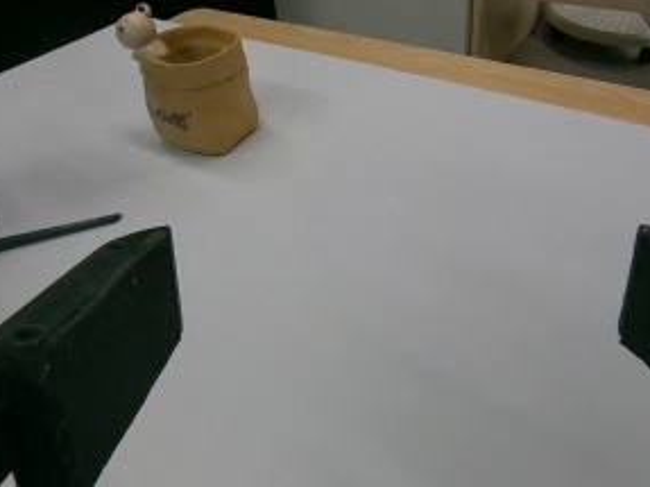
Exceeds 10 centimetres in width: the pot? Answer in JSON.
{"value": false}
Estimate the distance that separates the pot located at (193, 91) and the paintbrush located at (46, 236). Answer in centimetres. Answer in JSON.
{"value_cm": 13.7}
